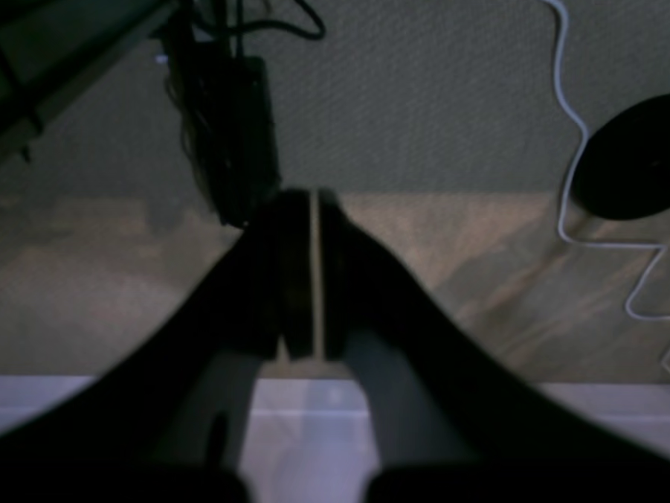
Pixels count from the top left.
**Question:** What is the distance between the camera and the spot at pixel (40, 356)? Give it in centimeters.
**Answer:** Its depth is about 99.7 cm.

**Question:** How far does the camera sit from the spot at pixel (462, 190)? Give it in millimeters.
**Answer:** 719 mm.

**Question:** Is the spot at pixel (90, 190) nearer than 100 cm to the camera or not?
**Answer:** Yes

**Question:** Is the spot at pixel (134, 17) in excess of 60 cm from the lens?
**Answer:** No

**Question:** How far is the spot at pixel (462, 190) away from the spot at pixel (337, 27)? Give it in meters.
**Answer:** 0.339 m or so.

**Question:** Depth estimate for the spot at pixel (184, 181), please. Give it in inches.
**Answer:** It's 27.3 in away.

